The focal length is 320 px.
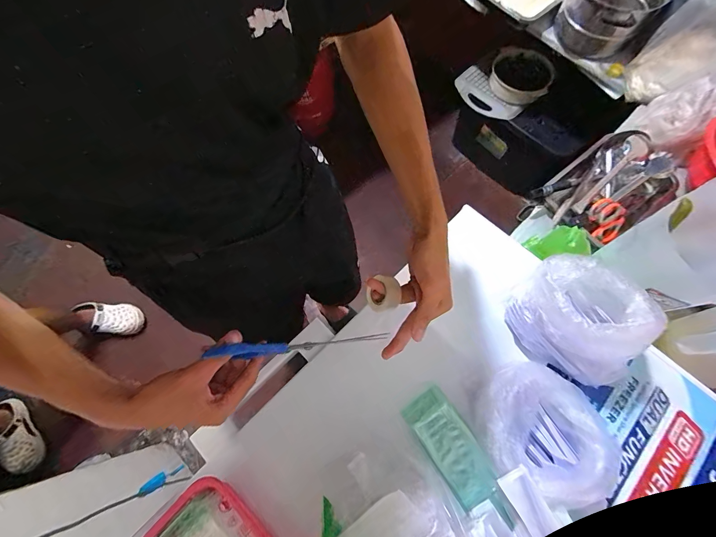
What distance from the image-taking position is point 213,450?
465 mm

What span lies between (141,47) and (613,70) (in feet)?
3.948

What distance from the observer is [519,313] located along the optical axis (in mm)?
490

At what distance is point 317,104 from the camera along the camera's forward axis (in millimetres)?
439

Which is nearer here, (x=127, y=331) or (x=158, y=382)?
(x=158, y=382)

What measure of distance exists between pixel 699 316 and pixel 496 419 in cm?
51.7

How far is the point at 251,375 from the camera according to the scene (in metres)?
0.384

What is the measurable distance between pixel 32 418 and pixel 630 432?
1813 mm

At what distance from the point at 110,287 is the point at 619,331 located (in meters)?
1.922

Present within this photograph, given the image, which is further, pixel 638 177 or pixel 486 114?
pixel 486 114

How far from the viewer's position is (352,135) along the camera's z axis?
1.492 feet

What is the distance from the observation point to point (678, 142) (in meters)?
0.803

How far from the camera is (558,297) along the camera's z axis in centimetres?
41.6

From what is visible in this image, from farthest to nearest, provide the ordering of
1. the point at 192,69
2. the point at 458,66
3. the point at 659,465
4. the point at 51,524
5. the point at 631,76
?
the point at 458,66 → the point at 631,76 → the point at 51,524 → the point at 659,465 → the point at 192,69

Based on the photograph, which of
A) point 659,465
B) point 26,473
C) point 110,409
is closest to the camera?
point 110,409

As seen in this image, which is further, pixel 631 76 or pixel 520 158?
pixel 520 158

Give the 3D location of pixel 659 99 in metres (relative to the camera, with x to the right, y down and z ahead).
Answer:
(0.817, -0.456, 0.863)

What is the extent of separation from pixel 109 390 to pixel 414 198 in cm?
38.7

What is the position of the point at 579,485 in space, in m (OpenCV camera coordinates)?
(0.277, 0.271, 0.399)

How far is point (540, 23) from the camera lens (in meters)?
1.005

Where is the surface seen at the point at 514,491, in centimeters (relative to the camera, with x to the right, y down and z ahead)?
(18.9, 27.1, 38.6)

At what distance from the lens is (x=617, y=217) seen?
29.07 inches
